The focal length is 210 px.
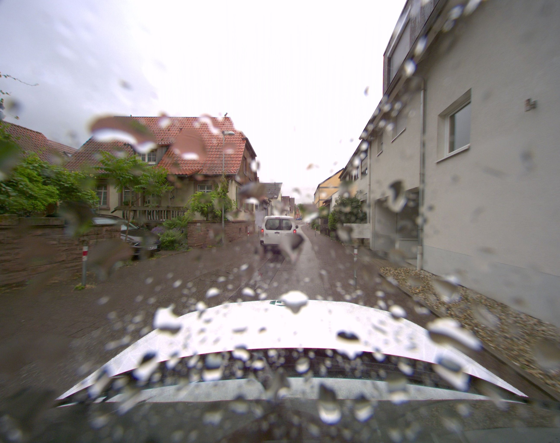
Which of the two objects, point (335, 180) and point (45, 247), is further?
point (335, 180)

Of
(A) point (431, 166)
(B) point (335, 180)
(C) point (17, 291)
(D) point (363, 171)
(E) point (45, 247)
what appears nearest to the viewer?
(C) point (17, 291)

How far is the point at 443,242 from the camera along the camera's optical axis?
5.42 metres

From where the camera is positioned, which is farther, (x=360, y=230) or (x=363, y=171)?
(x=363, y=171)

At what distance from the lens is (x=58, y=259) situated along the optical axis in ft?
16.4

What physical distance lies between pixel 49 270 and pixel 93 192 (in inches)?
212

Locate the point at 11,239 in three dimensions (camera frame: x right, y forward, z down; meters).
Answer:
(-5.57, 4.28, 0.40)

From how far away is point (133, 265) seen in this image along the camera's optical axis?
682 centimetres

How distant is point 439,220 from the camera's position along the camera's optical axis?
5.61 meters

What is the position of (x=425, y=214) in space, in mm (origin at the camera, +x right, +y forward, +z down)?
(4257, 6290, -157)

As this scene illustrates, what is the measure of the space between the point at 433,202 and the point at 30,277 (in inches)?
393

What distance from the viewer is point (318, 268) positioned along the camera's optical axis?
22.8 ft

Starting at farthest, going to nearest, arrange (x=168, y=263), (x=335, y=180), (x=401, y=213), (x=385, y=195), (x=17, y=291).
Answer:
(x=335, y=180)
(x=401, y=213)
(x=385, y=195)
(x=168, y=263)
(x=17, y=291)

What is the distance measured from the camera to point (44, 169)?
24.8ft

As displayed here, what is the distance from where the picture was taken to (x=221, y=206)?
11.2m

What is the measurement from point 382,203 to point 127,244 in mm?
12071

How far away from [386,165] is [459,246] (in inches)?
229

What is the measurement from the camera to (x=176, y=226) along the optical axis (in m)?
11.1

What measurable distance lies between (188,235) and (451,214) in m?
9.71

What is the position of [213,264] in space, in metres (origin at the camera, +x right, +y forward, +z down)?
(-2.37, 7.07, 1.47)

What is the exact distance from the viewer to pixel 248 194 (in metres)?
18.5

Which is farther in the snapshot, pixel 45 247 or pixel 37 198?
pixel 37 198

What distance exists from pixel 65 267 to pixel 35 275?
1.71 feet
